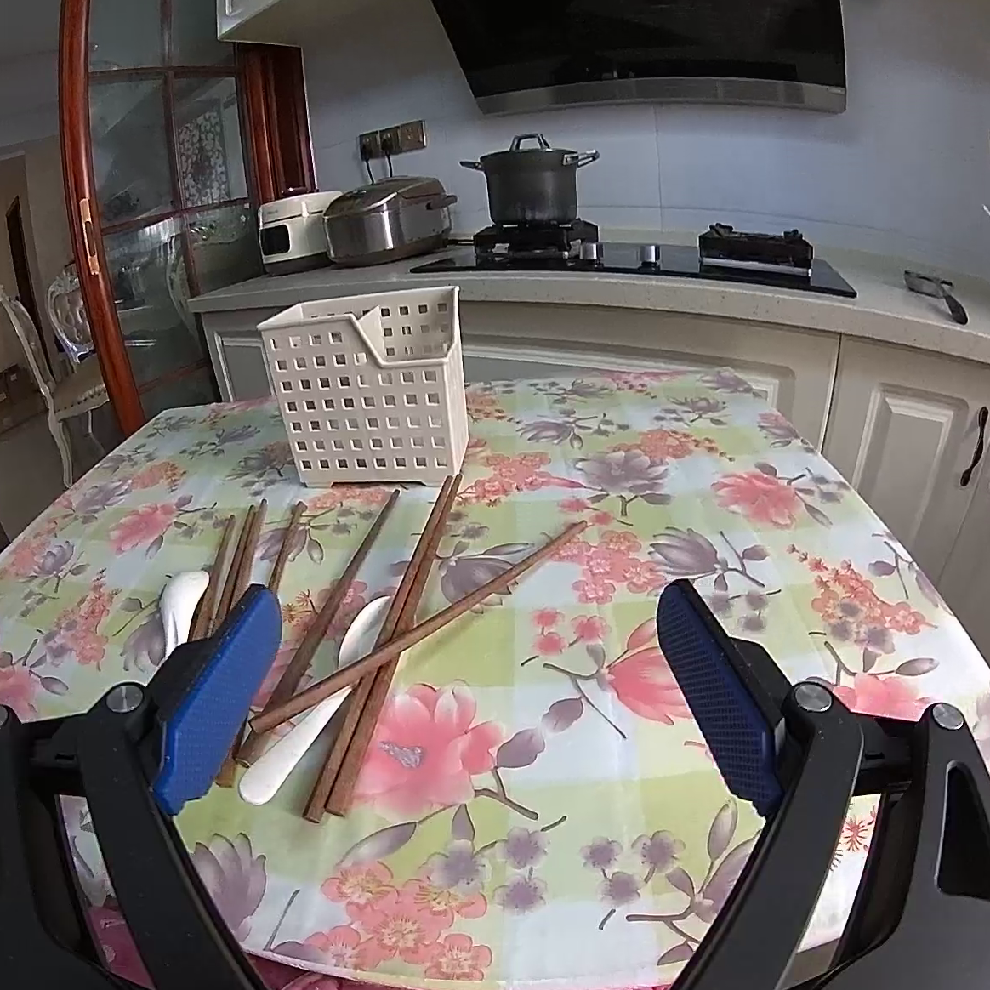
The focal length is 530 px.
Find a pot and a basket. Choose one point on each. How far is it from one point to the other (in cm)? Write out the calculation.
Pot: pixel (531, 184), depth ≈ 93.7 cm
Basket: pixel (365, 377), depth ≈ 39.2 cm
Difference in the image plane ≈ 51.2 cm
Depth difference = 93.7 - 39.2 = 54.5 cm
Total distance = √(difference in the image plane² + depth difference²) = √(51.2² + 54.5²) = 74.8 cm
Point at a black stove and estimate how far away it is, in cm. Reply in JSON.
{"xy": [729, 258], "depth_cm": 80.7}
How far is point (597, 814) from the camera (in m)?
0.178
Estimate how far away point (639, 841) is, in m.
0.163
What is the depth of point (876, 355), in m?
0.565
